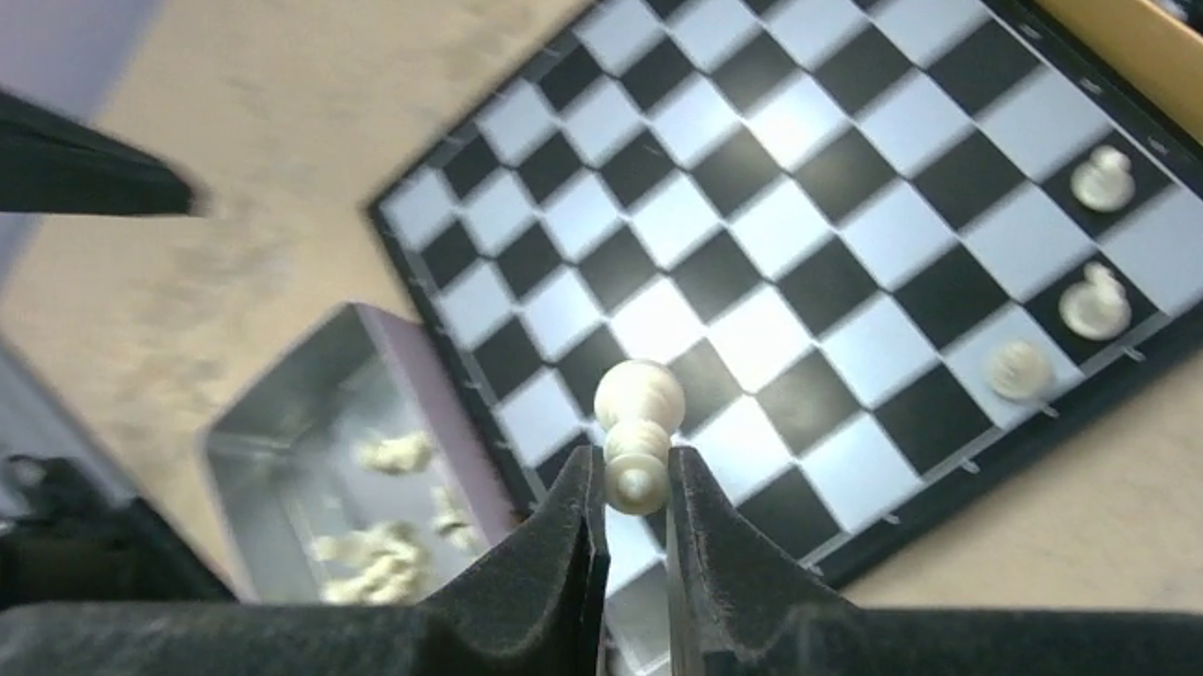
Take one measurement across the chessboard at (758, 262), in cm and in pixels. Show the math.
Actual span ≈ 27.6 cm
Edges: (488, 449), (1077, 43)
Apparent span = √((1077 − 488)² + (449 − 43)²) = 715 px
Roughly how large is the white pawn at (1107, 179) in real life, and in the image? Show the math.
Actual span ≈ 1.9 cm
Edges: (1084, 203), (1127, 160)
Apparent span = √((1127 − 1084)² + (203 − 160)²) = 61 px
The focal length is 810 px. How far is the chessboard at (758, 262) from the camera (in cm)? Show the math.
Depth = focal length × actual span / apparent span = 810 × 27.6 / 715 = 31.3 cm
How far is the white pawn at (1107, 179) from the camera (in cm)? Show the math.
Depth = focal length × actual span / apparent span = 810 × 1.9 / 61 = 25.2 cm
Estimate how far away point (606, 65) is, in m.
0.37
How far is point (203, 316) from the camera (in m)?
0.46
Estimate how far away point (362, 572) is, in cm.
37.3
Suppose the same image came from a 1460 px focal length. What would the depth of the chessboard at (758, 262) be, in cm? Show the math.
Depth = focal length × actual span / apparent span = 1460 × 27.6 / 715 = 56.4 cm
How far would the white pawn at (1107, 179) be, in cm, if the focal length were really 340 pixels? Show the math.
Depth = focal length × actual span / apparent span = 340 × 1.9 / 61 = 10.6 cm
